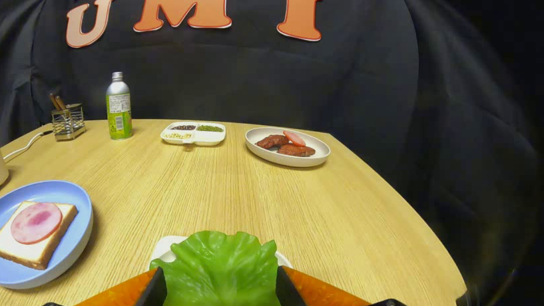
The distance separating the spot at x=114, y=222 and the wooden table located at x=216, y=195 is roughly 155 mm.
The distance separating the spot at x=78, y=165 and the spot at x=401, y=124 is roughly 1056 mm.
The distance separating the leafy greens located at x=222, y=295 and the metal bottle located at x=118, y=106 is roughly 533 mm.
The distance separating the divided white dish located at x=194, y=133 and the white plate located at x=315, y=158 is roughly 310 mm.
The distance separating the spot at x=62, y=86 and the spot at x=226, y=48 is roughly 821 mm.
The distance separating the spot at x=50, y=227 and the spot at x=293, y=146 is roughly 496 mm.
